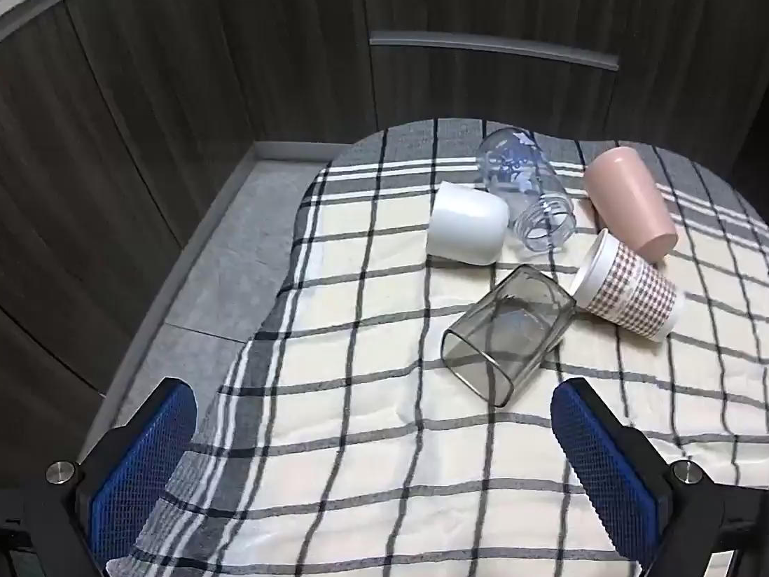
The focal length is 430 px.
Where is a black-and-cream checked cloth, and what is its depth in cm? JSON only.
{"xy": [352, 529], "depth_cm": 25.5}
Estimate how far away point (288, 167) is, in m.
1.289
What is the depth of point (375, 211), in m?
0.450
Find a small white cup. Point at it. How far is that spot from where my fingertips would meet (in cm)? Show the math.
Where the fingertips would meet: at (373, 371), depth ≈ 13.1 cm
Small white cup: at (469, 218), depth ≈ 35.5 cm
Forward = object depth - fingertip depth = 35.5 - 13.1 = 22.4 cm
Right of the fingertips ≈ 8.1 cm
Down from the fingertips ≈ -6.9 cm
Straight-line distance = sqrt(forward^2 + right^2 + down^2) = sqrt(22.4^2 + 8.1^2 + (-6.9)^2) = 24.8 cm
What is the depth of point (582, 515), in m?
0.242
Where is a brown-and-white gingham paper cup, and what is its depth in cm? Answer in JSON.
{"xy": [617, 285], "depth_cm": 30.3}
